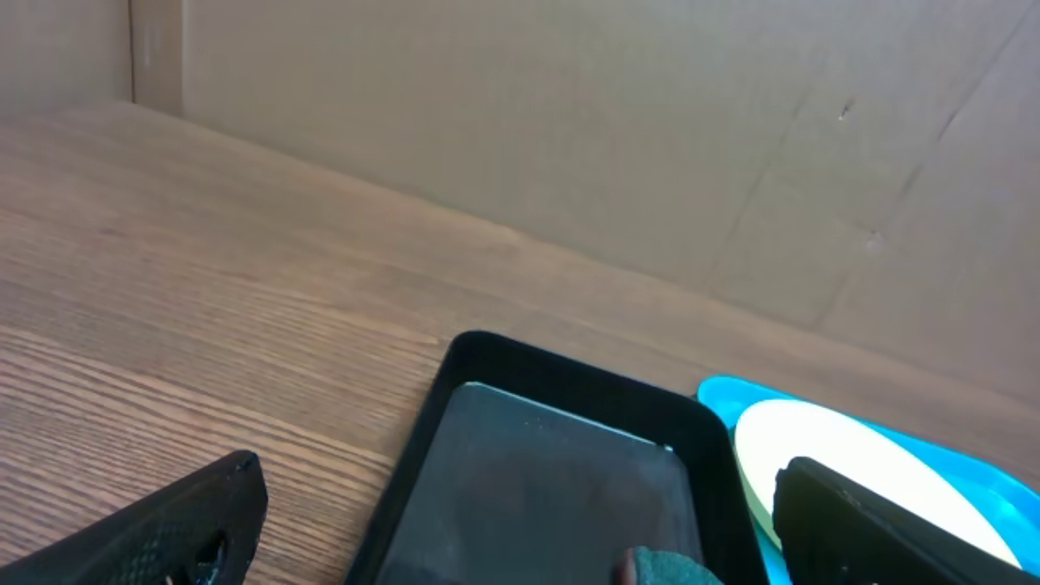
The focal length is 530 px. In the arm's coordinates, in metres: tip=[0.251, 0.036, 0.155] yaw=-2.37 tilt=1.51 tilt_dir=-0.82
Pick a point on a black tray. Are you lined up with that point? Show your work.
Black tray: at (507, 493)
Going straight down, the gripper lands: below the image
Error right in the image: about 0.043 m
Error up in the image: about 0.138 m
Image right, in the arm's axes = (cos(yaw), sin(yaw)) = (cos(-2.37), sin(-2.37)) = (-0.717, -0.697)
Image up, in the arm's axes = (-sin(yaw), cos(yaw)) = (0.697, -0.717)
Move = error right * image right + error up * image up = 0.043 * (-0.717, -0.697) + 0.138 * (0.697, -0.717) = (0.065, -0.129) m
Target = tip + move = (0.251, 0.036) + (0.065, -0.129) = (0.316, -0.093) m
Length of the move = sqrt(0.065^2 + (-0.129)^2) = 0.144 m
Lined up (within 0.02 m)? 0.144 >= 0.02, so no
